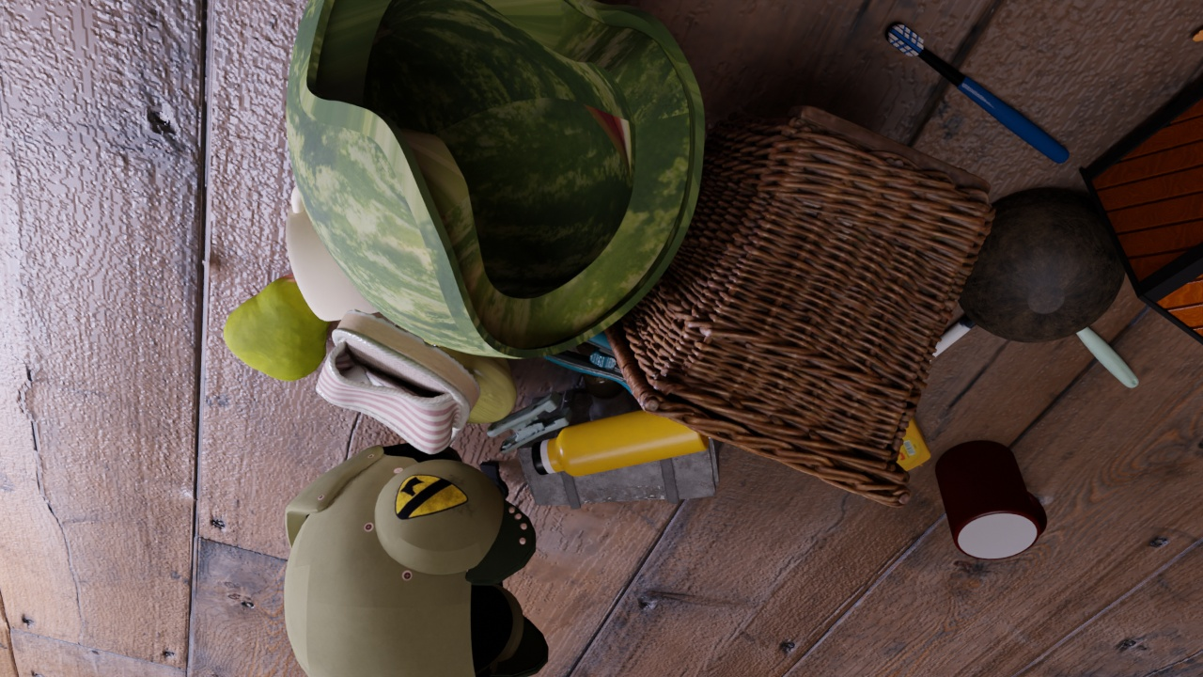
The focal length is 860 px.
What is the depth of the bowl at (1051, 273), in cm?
64.0
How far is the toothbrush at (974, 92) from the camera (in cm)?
58.6
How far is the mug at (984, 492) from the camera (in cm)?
80.4
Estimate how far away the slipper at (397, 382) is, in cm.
65.1
